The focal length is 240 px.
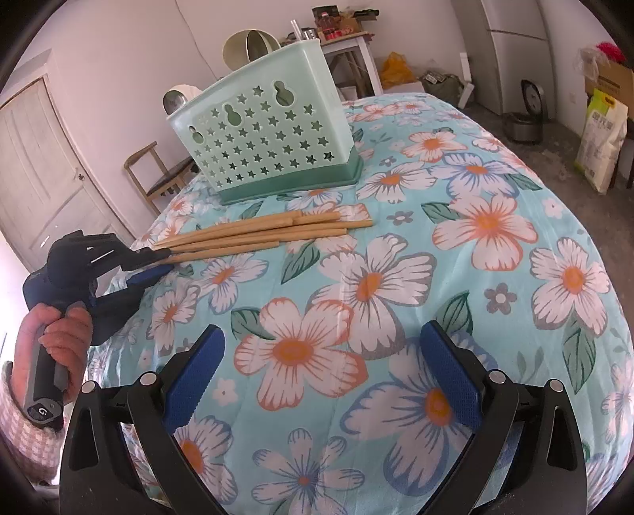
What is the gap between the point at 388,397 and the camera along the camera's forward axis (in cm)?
8.8

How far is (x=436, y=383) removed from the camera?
0.084 meters

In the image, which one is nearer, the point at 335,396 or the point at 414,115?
the point at 335,396

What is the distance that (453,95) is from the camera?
4.794 feet

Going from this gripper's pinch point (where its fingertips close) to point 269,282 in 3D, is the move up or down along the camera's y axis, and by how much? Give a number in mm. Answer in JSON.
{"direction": "up", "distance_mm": 22}

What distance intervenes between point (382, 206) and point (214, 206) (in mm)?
217

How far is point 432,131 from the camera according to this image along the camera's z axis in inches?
8.96

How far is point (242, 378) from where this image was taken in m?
0.115

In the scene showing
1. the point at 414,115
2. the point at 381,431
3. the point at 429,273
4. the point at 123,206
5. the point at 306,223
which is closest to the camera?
the point at 381,431

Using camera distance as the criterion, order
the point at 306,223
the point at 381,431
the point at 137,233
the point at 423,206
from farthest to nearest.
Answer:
the point at 137,233 > the point at 306,223 > the point at 423,206 > the point at 381,431

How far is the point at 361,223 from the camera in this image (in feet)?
0.550

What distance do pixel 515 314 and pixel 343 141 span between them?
0.194 metres

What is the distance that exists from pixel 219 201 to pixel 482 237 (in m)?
0.296

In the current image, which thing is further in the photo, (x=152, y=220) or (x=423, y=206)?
(x=152, y=220)

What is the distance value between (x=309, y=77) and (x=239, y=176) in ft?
0.473

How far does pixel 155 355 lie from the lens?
14.7 centimetres

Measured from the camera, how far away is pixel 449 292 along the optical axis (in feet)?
0.365

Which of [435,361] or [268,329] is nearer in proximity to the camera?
[435,361]

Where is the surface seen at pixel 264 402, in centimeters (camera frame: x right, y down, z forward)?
(-2.9, 6.9, 10.2)

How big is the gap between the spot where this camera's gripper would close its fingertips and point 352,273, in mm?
36

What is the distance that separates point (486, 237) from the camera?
0.123 meters

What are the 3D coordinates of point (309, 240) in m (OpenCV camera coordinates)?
(-0.011, -0.015, 0.178)

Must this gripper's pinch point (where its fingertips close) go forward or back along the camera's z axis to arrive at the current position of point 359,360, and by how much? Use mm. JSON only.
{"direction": "back", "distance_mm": 24}

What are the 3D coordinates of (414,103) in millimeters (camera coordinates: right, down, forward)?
(142, -249, 308)

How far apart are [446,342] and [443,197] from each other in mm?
114

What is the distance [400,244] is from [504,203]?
3.35 inches

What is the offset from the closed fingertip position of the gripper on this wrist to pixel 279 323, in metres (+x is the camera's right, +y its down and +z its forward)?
(-0.027, -0.001, 0.005)
